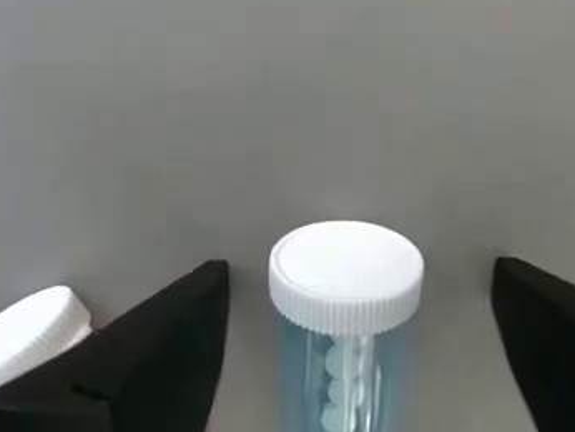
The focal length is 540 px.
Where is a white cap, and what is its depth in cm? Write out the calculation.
Location: (346, 274)
Edges: (270, 278), (422, 278)
Span in pixels = 422 - 270 = 152 px
True span ≈ 2.5 cm
Distance from the camera = focal length * true span / span in pixels = 540 * 2.5 / 152 = 8.9 cm
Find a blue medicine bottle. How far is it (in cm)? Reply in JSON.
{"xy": [344, 382], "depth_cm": 10.1}
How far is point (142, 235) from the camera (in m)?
0.103
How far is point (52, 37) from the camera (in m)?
0.088
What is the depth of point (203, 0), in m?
0.085
